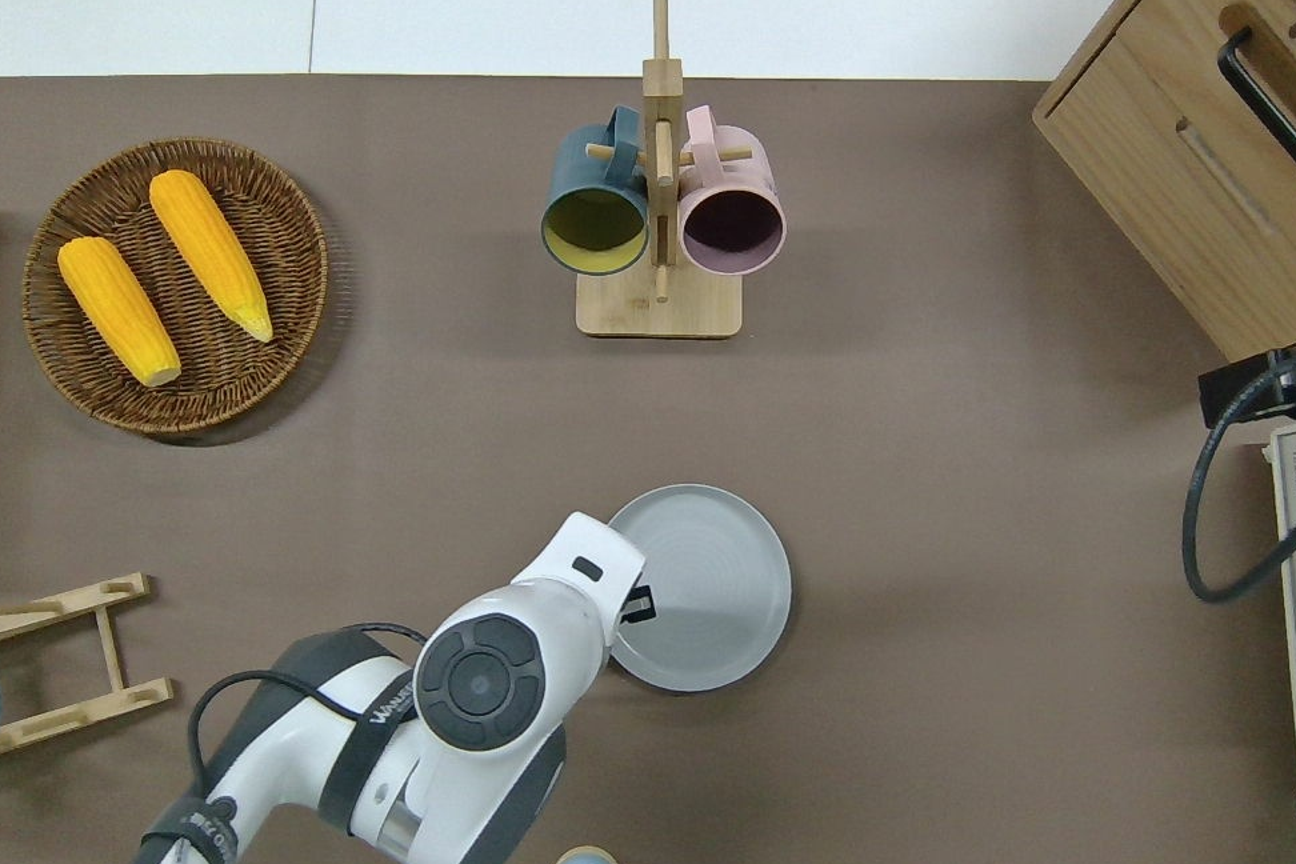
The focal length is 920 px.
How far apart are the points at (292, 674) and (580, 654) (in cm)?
16.5
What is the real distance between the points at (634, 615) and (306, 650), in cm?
27.8
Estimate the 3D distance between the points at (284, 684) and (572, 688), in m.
0.163
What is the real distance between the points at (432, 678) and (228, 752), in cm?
12.0
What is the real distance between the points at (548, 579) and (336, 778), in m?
0.173
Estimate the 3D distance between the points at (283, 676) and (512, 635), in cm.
14.6
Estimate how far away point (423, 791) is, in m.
0.504
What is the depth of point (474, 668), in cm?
48.8
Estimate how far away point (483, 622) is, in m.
0.498
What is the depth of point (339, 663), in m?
0.545
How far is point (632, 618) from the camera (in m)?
0.757
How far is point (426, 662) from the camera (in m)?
0.491
